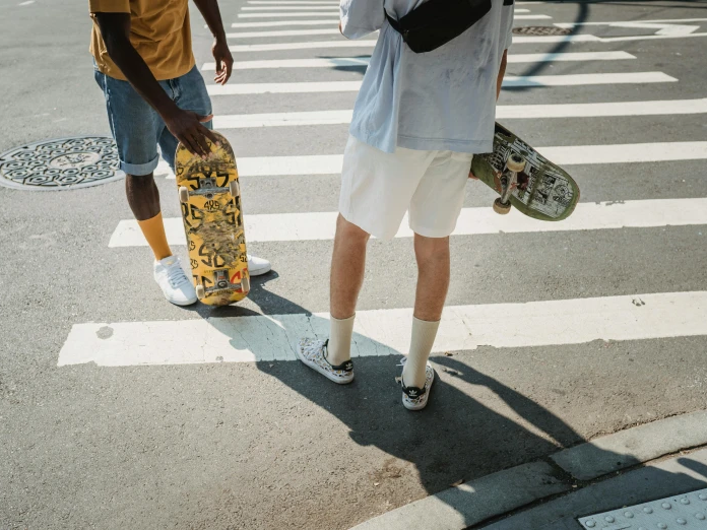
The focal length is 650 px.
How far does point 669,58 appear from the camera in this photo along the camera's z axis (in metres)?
9.02

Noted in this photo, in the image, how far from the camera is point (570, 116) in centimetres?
689

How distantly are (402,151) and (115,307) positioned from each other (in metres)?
2.14

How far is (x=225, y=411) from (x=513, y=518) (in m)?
1.34

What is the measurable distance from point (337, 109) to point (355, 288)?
15.2ft

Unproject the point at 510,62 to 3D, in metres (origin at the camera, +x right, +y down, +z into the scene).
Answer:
(2.13, -2.75, 8.95)

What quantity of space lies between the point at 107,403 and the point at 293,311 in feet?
3.78

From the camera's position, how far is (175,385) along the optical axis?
3.17 m

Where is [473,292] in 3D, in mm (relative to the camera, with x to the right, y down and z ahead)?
(719, 167, 3939)

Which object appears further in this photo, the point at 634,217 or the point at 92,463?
the point at 634,217

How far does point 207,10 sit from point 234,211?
1241 millimetres

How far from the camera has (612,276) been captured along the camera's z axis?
4116 millimetres

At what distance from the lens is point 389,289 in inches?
156

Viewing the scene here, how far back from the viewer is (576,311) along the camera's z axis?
378 cm

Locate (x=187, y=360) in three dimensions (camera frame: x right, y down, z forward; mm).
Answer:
(-852, 492, 3335)

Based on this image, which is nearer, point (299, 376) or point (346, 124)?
point (299, 376)

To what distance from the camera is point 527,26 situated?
11.5 metres

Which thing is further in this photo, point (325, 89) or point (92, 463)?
point (325, 89)

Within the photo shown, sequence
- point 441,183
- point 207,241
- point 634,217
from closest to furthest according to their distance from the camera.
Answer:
point 441,183 < point 207,241 < point 634,217

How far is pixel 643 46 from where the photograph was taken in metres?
9.74

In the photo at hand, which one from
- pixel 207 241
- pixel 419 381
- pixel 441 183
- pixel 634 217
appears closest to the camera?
pixel 441 183

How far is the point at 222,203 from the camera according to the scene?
11.7 ft

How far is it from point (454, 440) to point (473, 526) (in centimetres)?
46
